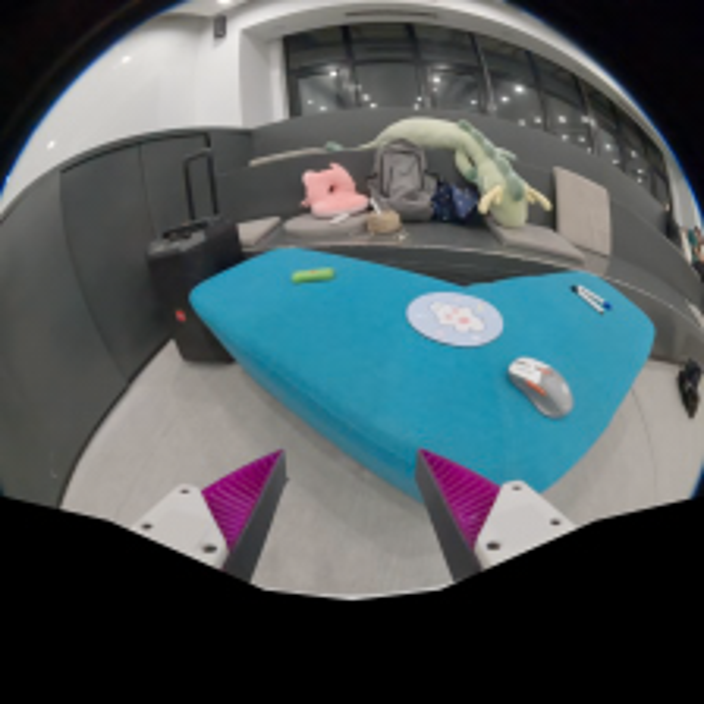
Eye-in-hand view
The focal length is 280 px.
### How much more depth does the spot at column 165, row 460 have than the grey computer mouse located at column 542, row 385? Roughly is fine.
41 centimetres.

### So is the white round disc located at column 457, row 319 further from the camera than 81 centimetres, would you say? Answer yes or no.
No.

